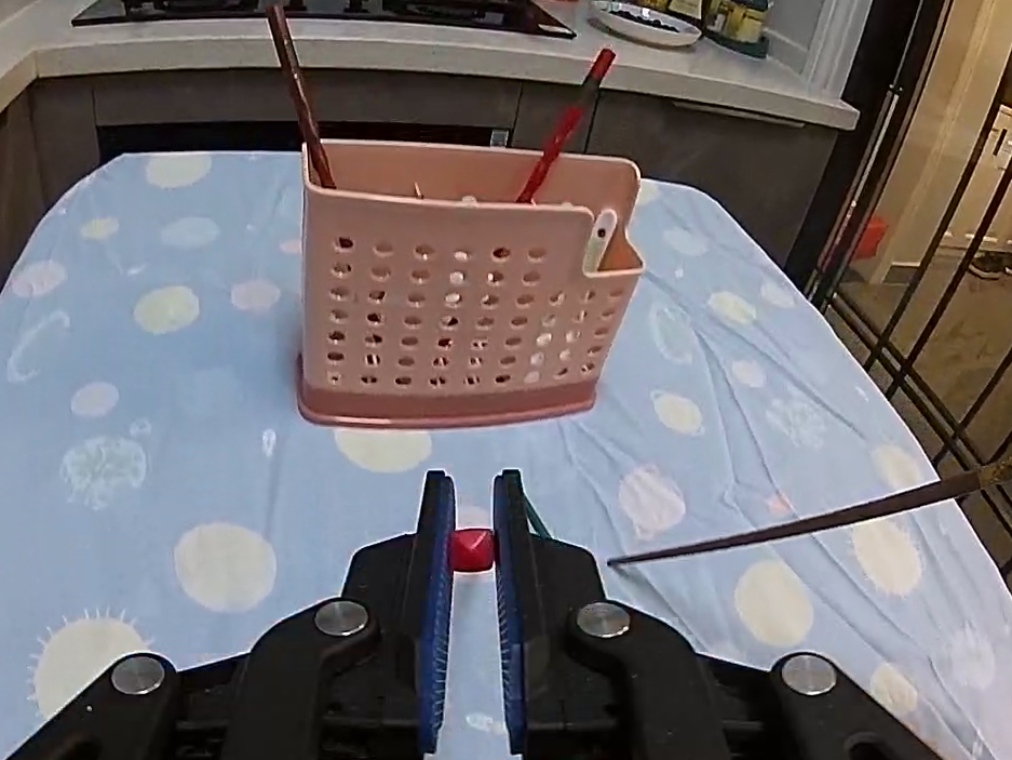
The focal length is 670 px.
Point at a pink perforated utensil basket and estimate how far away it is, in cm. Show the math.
Pixel: (467, 302)
Opposite edges: (303, 282), (633, 289)
Size in pixels = sqrt((633 - 303)^2 + (289 - 282)^2) = 330 px
Real size ≈ 17.9 cm
Distance = focal length * real size / size in pixels = 670 * 17.9 / 330 = 36.3 cm
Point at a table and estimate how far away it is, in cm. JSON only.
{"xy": [126, 394], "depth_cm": 35.7}
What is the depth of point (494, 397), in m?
0.387
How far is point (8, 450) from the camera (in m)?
0.303
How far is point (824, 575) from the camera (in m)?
0.334
